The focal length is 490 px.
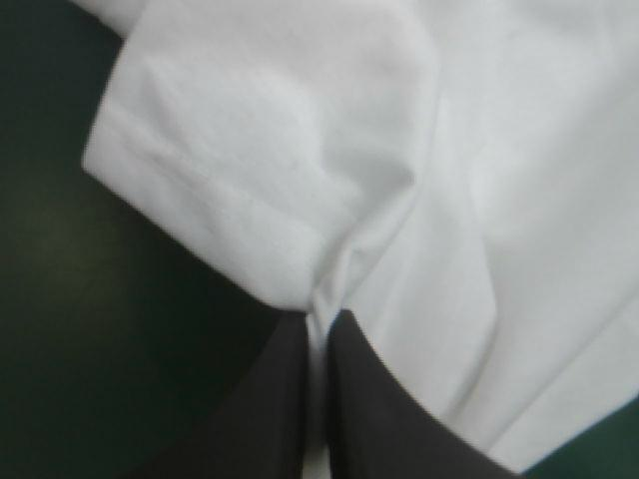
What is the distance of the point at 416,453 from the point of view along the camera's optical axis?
0.06 meters

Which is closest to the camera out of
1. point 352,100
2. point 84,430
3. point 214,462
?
point 214,462

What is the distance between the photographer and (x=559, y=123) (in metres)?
0.16

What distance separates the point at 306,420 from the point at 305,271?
3.5cm

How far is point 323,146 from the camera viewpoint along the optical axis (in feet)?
0.43

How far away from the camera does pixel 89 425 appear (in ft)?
0.55

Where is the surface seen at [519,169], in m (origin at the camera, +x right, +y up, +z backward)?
(0.065, 0.015, -0.158)

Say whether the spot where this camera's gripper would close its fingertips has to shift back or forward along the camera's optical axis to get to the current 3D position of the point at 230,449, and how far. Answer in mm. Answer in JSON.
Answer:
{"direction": "back", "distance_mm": 56}

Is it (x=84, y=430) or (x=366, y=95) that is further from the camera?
(x=84, y=430)

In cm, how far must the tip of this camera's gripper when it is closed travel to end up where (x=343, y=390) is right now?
3.9

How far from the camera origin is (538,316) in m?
0.15

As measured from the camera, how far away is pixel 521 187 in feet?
0.52

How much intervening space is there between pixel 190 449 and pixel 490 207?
12.3cm

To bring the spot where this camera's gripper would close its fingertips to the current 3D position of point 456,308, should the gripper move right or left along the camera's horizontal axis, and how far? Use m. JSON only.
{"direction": "right", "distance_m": 0.041}

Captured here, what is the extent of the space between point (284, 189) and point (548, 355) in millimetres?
96

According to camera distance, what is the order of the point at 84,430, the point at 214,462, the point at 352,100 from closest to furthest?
the point at 214,462 < the point at 352,100 < the point at 84,430

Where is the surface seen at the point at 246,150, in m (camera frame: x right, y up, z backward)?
(-0.018, 0.017, -0.126)

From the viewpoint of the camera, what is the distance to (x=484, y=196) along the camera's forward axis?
157 millimetres

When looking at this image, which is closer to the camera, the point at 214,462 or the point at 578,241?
the point at 214,462

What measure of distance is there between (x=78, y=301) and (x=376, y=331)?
9.4 centimetres

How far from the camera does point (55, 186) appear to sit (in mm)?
146

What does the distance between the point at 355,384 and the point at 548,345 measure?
95 mm

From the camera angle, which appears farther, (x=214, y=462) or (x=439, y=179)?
(x=439, y=179)

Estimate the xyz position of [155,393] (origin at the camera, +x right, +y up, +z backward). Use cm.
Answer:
(-5.4, -6.0, -16.7)

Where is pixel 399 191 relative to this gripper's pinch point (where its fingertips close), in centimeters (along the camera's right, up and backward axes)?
(2.1, 3.8, -1.2)

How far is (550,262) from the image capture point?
6.13 inches

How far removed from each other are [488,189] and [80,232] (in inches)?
5.01
